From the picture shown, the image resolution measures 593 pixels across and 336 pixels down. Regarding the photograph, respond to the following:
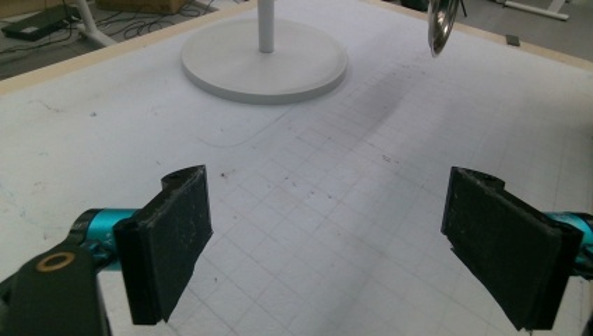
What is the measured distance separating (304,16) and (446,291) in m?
0.469

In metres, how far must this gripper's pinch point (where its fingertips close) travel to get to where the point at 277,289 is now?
0.105

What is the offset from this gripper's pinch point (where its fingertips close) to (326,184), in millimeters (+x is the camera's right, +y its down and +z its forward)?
(15, 6, 139)

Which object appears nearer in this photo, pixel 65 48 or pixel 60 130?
pixel 60 130

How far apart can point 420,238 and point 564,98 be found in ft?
1.083

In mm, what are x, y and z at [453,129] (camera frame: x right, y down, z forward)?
(166, -41, 320)

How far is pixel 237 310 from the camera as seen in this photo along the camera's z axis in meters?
0.179

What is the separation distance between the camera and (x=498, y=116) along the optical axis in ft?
1.127

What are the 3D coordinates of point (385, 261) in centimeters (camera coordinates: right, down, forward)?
(6.1, 6.4, 20.8)

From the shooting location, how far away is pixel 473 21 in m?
2.333

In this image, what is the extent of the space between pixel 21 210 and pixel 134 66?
0.209m

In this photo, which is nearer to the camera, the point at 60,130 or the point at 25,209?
the point at 25,209

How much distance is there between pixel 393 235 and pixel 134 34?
200.9 centimetres

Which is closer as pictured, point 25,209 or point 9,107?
point 25,209

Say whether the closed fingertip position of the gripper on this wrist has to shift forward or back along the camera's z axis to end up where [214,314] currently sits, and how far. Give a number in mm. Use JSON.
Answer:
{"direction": "forward", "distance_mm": 63}

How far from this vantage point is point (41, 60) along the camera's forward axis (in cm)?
149.0

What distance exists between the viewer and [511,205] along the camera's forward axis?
68 millimetres

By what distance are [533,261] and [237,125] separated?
0.266 metres

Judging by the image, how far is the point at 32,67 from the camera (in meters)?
1.435

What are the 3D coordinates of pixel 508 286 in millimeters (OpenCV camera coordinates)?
(48, 27, 69)

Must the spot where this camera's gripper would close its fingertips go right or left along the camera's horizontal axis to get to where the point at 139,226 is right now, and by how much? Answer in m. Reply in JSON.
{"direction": "left", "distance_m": 0.044}

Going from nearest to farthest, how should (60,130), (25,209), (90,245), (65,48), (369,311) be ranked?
(90,245), (369,311), (25,209), (60,130), (65,48)

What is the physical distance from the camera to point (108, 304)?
176 mm

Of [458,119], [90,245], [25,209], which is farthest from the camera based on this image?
[458,119]

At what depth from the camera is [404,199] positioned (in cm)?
24.8

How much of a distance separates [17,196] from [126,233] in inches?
9.16

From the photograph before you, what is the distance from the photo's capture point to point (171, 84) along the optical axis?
0.339 m
